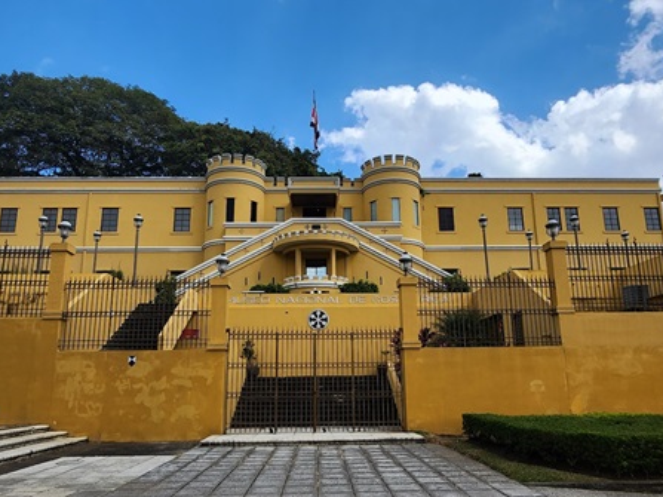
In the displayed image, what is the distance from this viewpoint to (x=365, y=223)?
1206 inches

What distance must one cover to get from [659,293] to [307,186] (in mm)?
24539

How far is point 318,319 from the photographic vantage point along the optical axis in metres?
18.5

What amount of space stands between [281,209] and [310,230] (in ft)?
26.4

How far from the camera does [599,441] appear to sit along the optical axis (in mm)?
7170

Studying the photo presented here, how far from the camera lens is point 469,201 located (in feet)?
115

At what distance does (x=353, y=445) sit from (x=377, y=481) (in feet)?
11.4

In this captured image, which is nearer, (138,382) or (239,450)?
(239,450)

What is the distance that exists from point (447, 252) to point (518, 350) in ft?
72.4

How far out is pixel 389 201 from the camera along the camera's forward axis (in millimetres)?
33500

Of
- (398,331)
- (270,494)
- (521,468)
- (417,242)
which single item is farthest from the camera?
(417,242)

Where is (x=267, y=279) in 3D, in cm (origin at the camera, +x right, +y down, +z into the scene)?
(-292, 143, 2749)

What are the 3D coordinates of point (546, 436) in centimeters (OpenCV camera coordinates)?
(290, 254, 799)

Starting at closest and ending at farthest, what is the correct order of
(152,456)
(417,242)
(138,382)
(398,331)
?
(152,456) → (138,382) → (398,331) → (417,242)

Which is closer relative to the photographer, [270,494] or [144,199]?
[270,494]

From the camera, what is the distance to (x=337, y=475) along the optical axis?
25.1 ft

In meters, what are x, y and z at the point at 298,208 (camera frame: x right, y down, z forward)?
(-1.95, -2.41, 36.05)

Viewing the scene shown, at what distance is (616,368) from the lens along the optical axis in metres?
12.0

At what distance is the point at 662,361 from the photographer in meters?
12.0

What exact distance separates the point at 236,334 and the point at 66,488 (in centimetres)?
617

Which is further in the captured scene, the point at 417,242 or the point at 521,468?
the point at 417,242

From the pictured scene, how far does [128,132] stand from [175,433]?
40436mm

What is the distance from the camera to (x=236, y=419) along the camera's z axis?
42.1 ft
